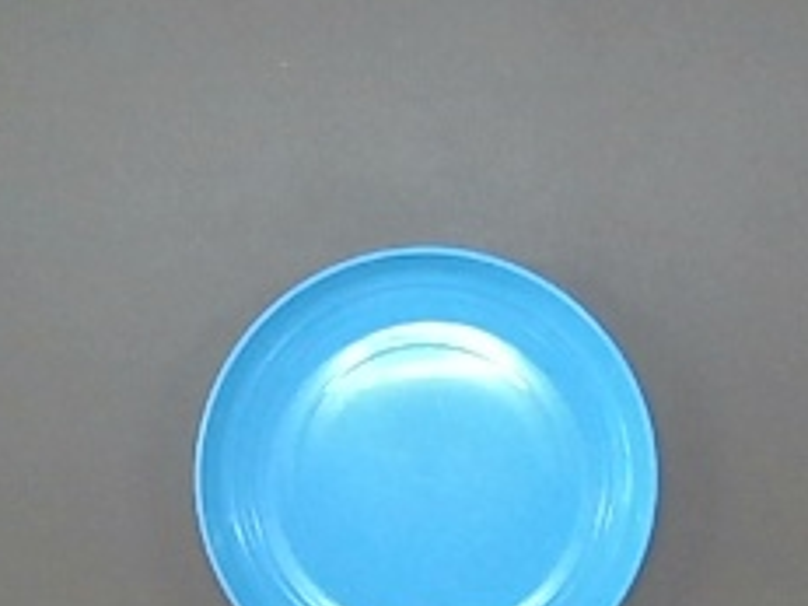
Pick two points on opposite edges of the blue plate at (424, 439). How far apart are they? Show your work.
True size ≈ 19.6 cm
Edge pixels: (197, 478), (655, 478)
Size in the image = 655 - 197 = 458 px
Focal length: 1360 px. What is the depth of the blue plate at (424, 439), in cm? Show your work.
Distance from the camera = focal length · true size / size in the image = 1360 · 19.6 / 458 = 58.2 cm
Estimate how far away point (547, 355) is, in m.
0.59
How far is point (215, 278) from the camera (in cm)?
59.7
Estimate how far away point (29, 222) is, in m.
0.59
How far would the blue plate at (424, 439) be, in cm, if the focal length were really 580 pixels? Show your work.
Distance from the camera = focal length · true size / size in the image = 580 · 19.6 / 458 = 24.8 cm
